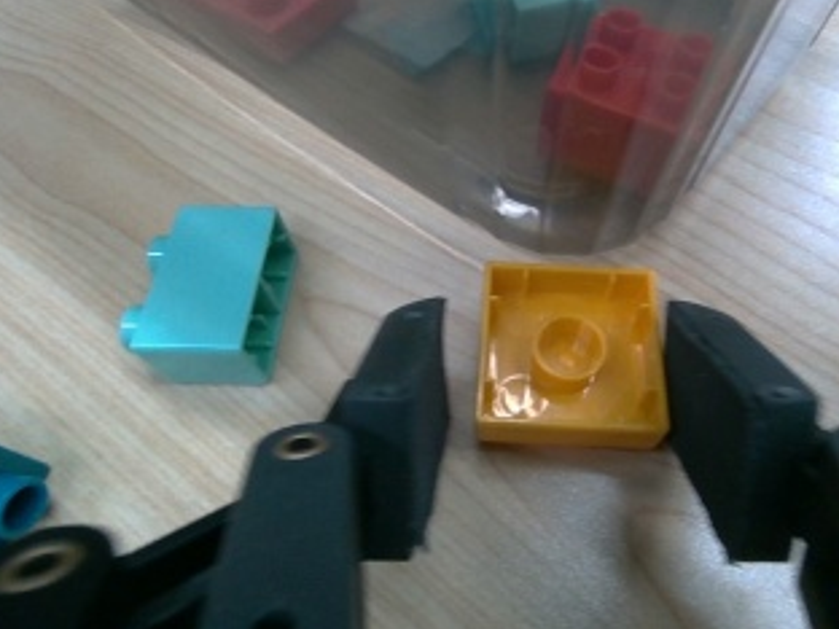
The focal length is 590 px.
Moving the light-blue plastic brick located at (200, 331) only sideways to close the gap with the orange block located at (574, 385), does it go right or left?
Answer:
Right
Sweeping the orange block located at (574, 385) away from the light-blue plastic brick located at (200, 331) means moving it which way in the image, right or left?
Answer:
Right
